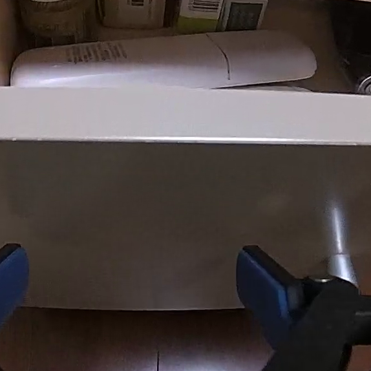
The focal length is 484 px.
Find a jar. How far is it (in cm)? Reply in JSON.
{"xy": [51, 11], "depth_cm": 24.6}
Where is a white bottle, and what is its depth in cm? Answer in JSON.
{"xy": [165, 65], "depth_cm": 23.7}
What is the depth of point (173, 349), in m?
0.492
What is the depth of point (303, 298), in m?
0.099
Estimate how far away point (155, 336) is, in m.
0.500
